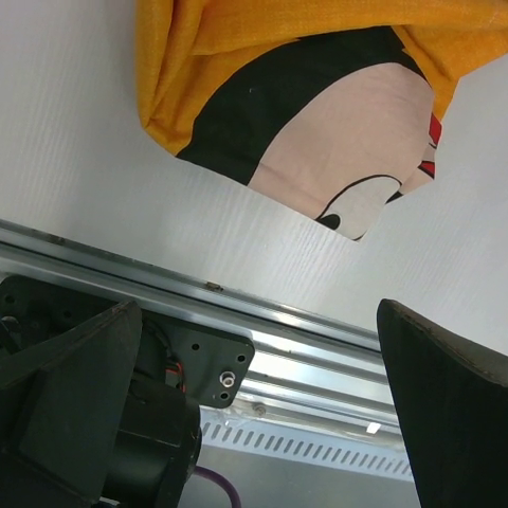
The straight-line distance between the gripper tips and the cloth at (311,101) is 0.155 metres.
